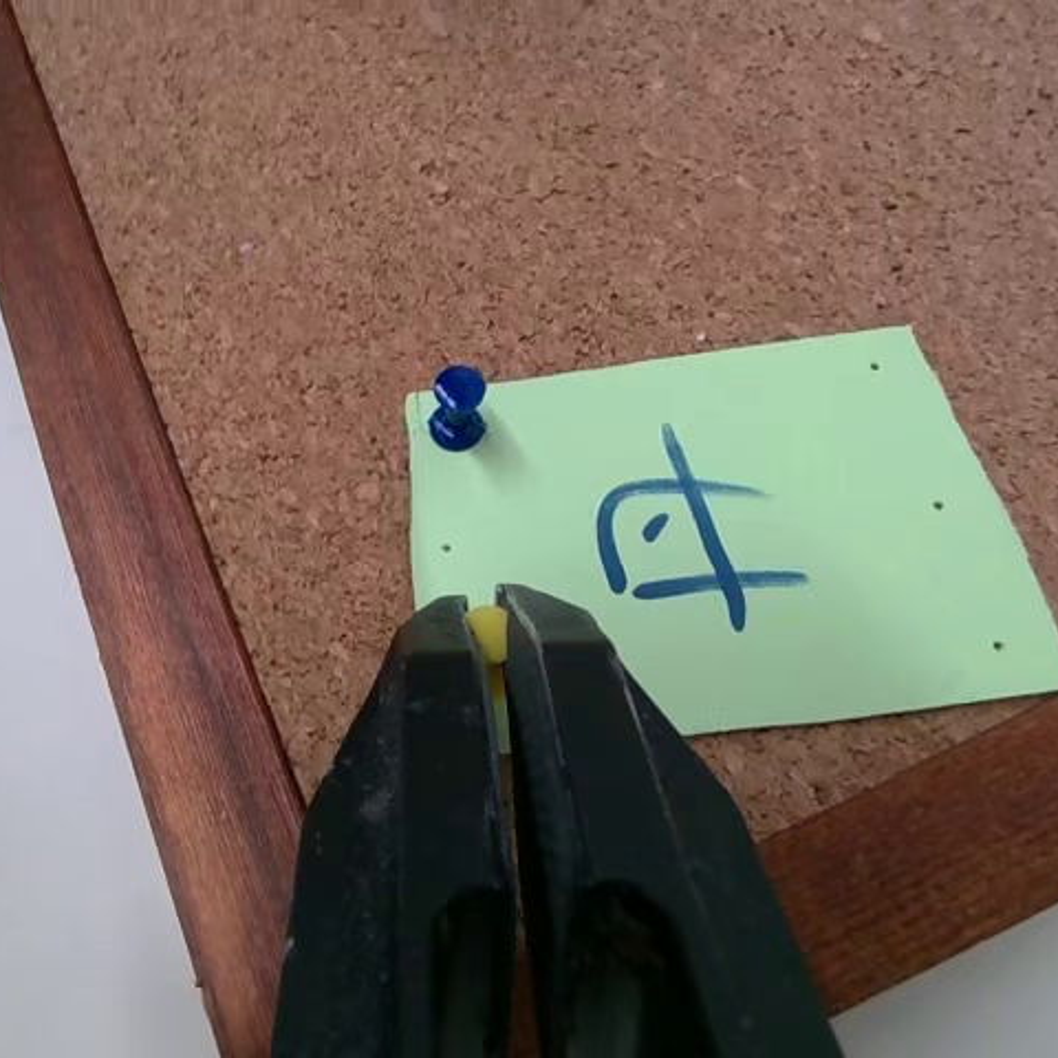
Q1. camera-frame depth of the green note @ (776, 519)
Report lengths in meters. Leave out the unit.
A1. 0.113

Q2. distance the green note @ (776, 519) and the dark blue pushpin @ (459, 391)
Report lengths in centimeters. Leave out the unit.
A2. 4.5

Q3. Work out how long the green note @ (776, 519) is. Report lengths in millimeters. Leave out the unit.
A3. 76

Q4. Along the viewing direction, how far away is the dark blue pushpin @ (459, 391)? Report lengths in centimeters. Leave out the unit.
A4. 11.3

